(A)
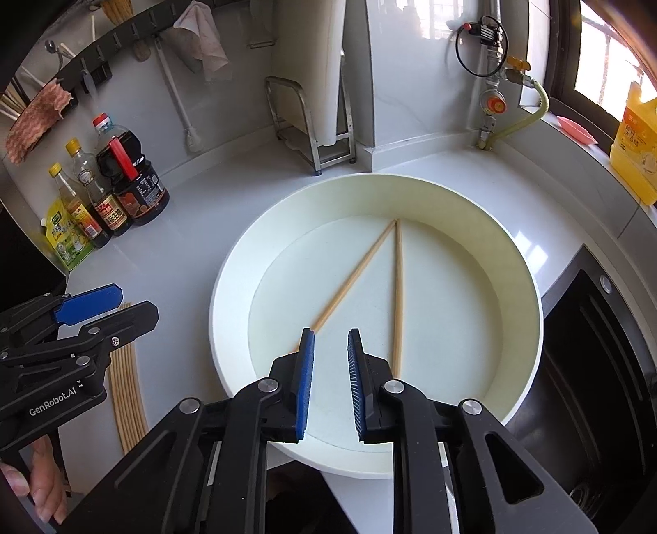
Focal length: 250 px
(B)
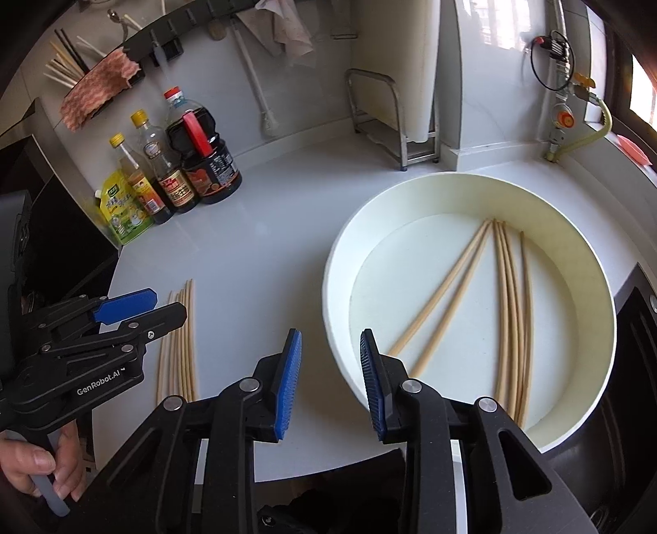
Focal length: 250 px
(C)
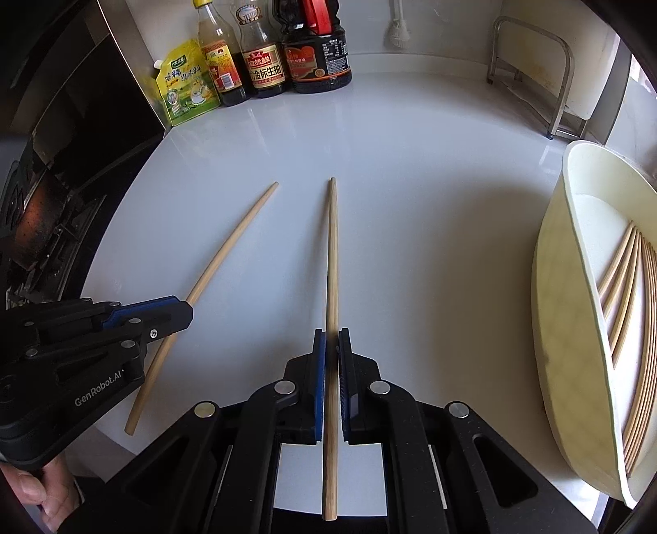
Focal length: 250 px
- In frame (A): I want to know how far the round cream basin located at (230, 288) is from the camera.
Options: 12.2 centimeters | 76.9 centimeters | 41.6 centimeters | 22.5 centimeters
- 22.5 centimeters
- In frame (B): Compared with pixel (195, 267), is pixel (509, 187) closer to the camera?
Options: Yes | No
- Yes
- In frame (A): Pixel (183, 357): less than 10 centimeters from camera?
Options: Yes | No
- No
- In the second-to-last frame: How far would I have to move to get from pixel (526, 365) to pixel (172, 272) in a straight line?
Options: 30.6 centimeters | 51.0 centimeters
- 51.0 centimeters
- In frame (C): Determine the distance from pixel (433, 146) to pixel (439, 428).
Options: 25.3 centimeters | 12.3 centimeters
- 25.3 centimeters
